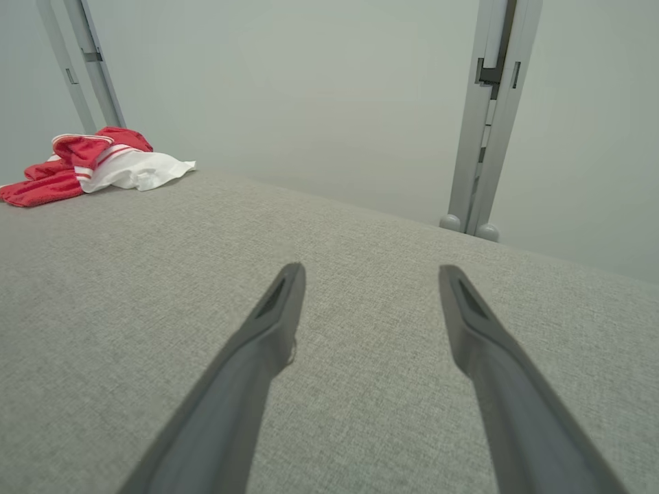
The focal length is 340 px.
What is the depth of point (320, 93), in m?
0.643
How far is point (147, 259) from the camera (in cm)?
28.0
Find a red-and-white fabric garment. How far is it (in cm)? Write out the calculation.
Position in the image: (108, 158)
Edges: (70, 135), (78, 194)
Apparent size = √((78 − 70)² + (194 − 135)²) = 60 px
Physical size ≈ 7.2 cm
Depth = focal length × physical size / apparent size = 340 × 7.2 / 60 = 40.8 cm
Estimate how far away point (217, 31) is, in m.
0.682
